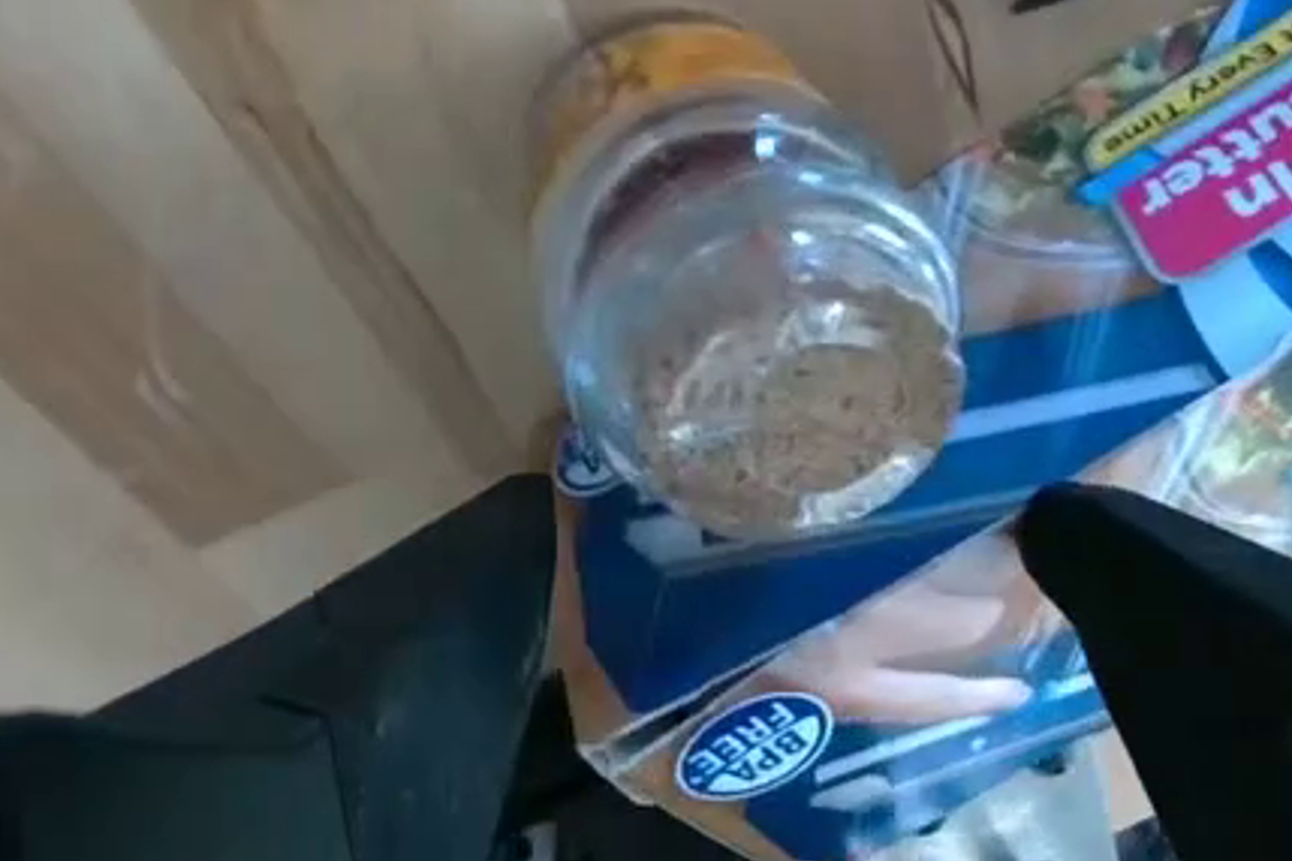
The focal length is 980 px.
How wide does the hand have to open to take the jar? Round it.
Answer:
roughly 4 cm
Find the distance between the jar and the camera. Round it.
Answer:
roughly 8 cm
